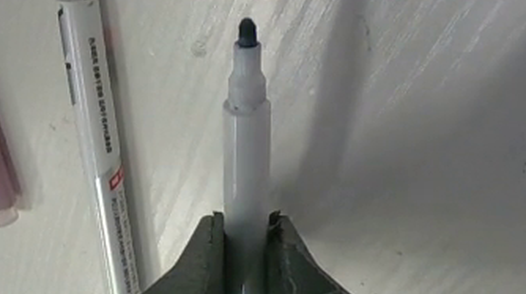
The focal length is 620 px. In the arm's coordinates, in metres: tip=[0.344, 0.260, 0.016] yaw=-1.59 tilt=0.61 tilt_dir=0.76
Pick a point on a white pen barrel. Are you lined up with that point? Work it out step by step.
White pen barrel: at (246, 137)
Going straight down, the gripper lands at: (258, 213)
Gap right in the image ≈ 0.006 m
Gap up in the image ≈ 0.031 m
Image right, in the arm's axes = (cos(yaw), sin(yaw)) = (cos(-1.59), sin(-1.59)) = (-0.019, -1.000)
Image up, in the arm's axes = (-sin(yaw), cos(yaw)) = (1.000, -0.019)
Move = gap right × image right + gap up × image up = 0.006 × (-0.019, -1.000) + 0.031 × (1.000, -0.019) = (0.031, -0.007) m
New position = tip + move = (0.344, 0.260) + (0.031, -0.007) = (0.375, 0.253) m
Length of the move = √(0.031² + (-0.007)²) = 0.032 m
Lined up (within 0.02 m)? 0.032 ≥ 0.02, so no
